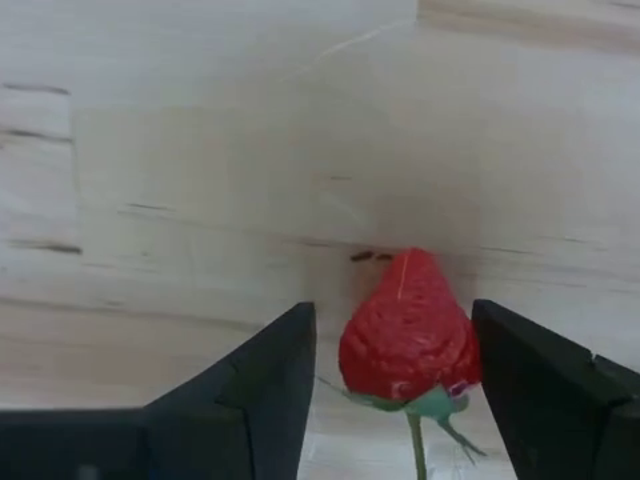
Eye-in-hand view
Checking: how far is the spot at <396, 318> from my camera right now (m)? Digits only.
0.090
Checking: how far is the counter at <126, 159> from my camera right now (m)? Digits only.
0.100
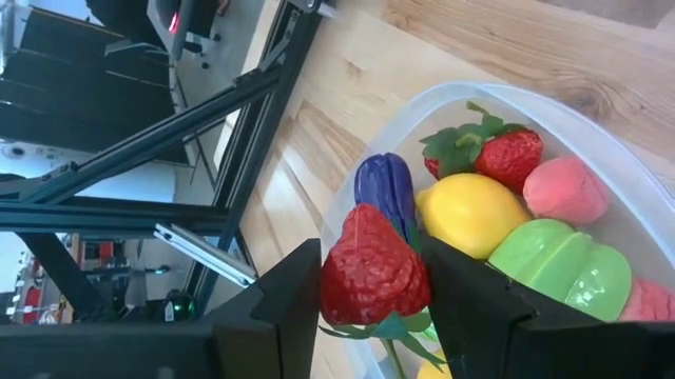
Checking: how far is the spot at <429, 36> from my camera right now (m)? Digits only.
0.248
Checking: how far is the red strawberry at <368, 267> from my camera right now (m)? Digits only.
0.094
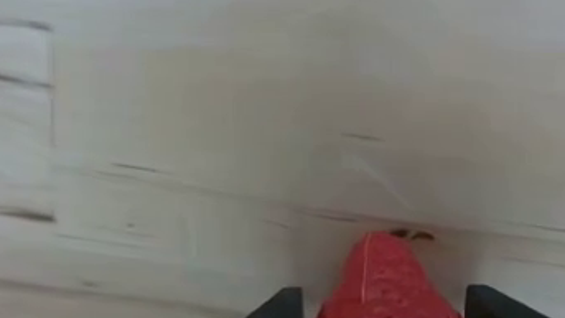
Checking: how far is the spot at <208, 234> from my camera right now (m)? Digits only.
0.108
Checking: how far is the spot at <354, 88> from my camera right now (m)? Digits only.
0.098
